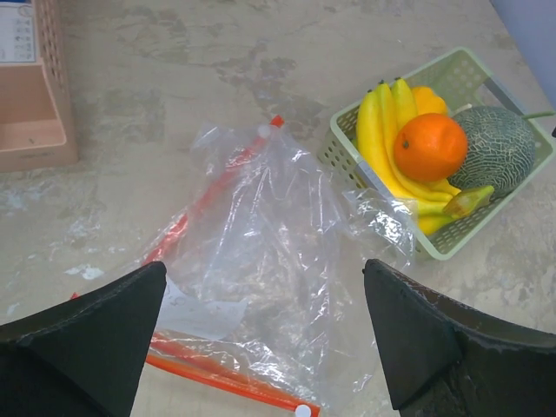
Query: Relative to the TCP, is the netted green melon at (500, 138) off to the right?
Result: Yes.
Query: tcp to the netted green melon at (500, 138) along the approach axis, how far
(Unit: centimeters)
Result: 23.6 cm.
